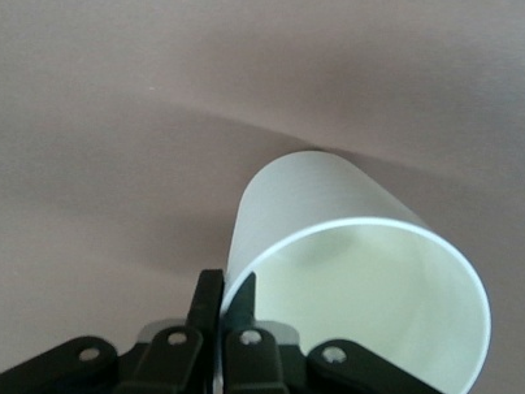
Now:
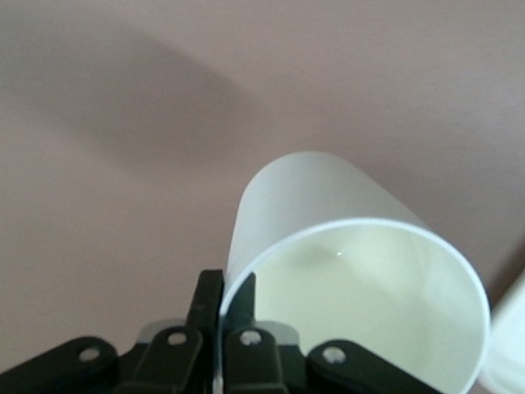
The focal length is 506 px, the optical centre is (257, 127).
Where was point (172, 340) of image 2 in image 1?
on the gripper
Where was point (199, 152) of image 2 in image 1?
[486, 216]
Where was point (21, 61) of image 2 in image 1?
[239, 149]
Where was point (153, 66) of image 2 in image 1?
[414, 119]
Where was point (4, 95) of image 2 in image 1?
[223, 196]
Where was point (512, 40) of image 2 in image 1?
out of view
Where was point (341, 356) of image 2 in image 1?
on the gripper
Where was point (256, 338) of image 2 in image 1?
on the gripper
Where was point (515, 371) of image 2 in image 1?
out of view
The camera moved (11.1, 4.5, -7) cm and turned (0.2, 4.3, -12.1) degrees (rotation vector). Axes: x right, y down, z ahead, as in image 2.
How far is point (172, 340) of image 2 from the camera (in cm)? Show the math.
In image 1: it moves with the camera, so can't triangulate
Estimated depth: about 12.0 cm
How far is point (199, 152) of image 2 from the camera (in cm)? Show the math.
In image 1: (486, 216)
Lens distortion: small
With the camera's turn undone = (486, 216) rotated by (-0.2, -4.3, 12.1) degrees = (419, 256)
Shift in x = 419 - 199 = 220 px
Pixels from centre = 419 - 257 = 162 px
Depth = (focal length * move right - pixels from centre * move ahead) / shift = (506 * 11.1 - 162 * (-7)) / 220 = (5616.6 - (-1134)) / 220 = 6750.6 / 220 = 30.7 cm
